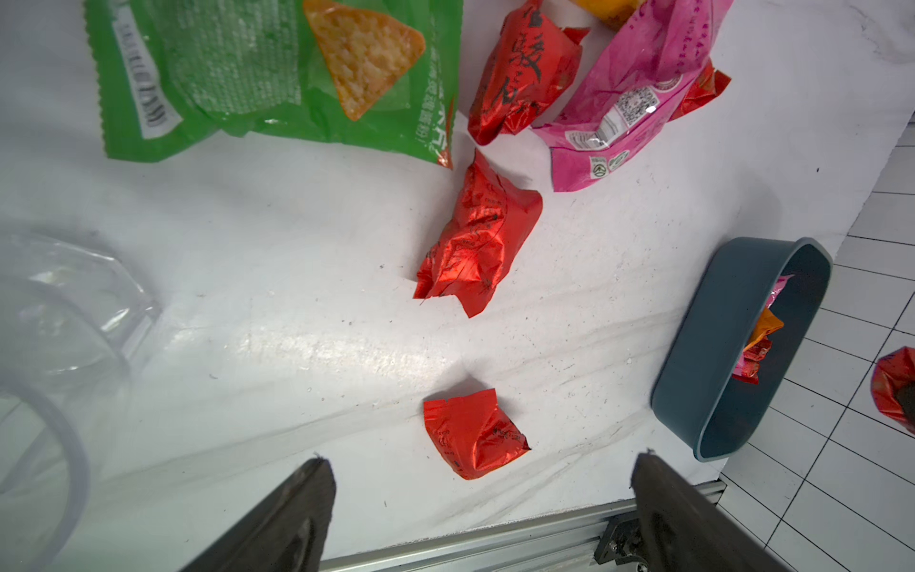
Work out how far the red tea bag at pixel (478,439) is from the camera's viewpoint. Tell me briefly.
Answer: About 22.5 centimetres.
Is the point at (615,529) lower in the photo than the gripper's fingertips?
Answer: Yes.
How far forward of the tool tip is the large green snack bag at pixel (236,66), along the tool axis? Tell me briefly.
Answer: 6.6 centimetres from the fingertips.
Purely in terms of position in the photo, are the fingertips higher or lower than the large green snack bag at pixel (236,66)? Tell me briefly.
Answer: The fingertips are lower in the photo.
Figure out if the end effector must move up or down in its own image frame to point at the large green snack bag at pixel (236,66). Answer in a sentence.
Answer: Camera frame says up.
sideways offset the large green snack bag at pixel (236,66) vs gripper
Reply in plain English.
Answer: 7.8 centimetres left to line up with the large green snack bag at pixel (236,66).
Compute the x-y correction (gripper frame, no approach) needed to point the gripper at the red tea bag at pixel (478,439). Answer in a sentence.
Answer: The in-plane displacement from the gripper axis to the red tea bag at pixel (478,439) amounts to 0.8 centimetres right and 10.4 centimetres down.
